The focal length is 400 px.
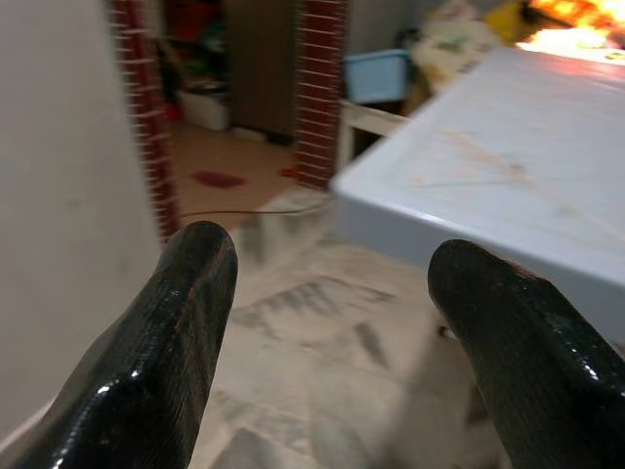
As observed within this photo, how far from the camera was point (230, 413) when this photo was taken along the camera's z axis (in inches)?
34.57

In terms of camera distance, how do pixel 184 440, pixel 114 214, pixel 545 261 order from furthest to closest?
pixel 114 214
pixel 545 261
pixel 184 440

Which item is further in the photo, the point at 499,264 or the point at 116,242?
the point at 116,242

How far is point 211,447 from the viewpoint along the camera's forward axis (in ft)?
2.697

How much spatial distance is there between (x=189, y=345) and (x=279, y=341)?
3.300 ft

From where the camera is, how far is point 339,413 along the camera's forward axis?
0.886m

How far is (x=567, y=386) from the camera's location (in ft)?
0.193

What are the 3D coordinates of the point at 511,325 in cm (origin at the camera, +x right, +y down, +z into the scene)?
(3.5, 1.7, 7.1)

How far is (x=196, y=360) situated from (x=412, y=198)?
0.767ft

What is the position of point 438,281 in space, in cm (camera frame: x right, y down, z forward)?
(3.2, 1.3, 10.3)

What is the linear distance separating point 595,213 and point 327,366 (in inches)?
31.34

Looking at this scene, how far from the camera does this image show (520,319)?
69 mm

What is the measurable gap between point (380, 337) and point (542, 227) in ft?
2.778

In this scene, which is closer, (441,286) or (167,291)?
(167,291)

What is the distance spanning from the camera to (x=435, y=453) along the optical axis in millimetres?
826

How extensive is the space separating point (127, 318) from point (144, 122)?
838 millimetres

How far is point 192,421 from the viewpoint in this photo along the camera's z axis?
7.1cm

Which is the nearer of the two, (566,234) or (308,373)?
(566,234)

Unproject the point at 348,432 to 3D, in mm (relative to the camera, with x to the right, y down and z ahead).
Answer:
(72, 432, 855)

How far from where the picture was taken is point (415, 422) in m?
0.873

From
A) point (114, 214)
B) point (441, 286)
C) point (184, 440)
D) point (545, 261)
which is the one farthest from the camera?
point (114, 214)

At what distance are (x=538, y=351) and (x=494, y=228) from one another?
0.692 ft

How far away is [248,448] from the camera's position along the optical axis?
32.42 inches
